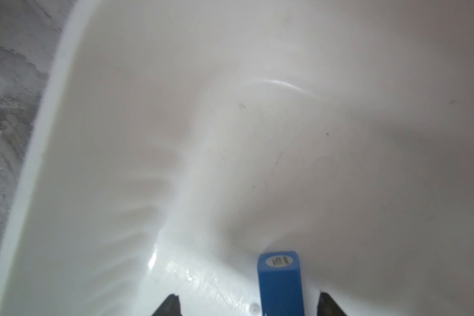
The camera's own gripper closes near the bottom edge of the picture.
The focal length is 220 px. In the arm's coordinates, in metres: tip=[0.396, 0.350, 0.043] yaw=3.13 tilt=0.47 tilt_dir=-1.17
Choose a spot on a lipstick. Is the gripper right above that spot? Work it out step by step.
Lipstick: pixel (285, 314)
Where the gripper would land: (259, 281)
Gap right in the image ≈ 0.015 m
Gap up in the image ≈ -0.001 m
Image right, in the arm's axes = (cos(yaw), sin(yaw)) = (cos(3.13), sin(3.13)) = (-1.000, 0.012)
Image up, in the arm's axes = (-sin(yaw), cos(yaw)) = (-0.012, -1.000)
Move = gap right * image right + gap up * image up = 0.015 * (-1.000, 0.012) + (-0.001) * (-0.012, -1.000) = (-0.015, 0.001) m
Target = tip + move = (0.396, 0.350) + (-0.015, 0.001) = (0.381, 0.351) m
Distance to move = sqrt((-0.015)^2 + 0.001^2) = 0.015 m
Lined up (within 0.02 m)? 0.015 < 0.02, so yes
